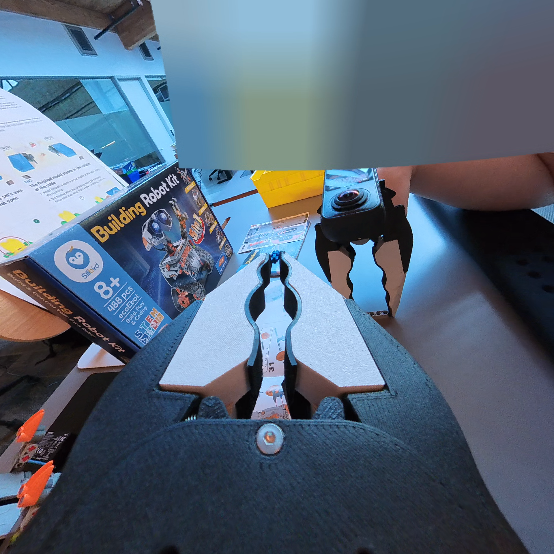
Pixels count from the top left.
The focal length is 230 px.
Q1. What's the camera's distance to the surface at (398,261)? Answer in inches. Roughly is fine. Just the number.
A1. 10

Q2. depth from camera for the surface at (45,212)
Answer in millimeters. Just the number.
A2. 339

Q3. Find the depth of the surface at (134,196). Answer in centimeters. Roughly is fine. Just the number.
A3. 33

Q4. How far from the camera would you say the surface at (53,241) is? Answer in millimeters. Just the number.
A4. 232

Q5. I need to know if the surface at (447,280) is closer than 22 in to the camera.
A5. Yes.

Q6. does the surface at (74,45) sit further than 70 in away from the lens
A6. Yes.

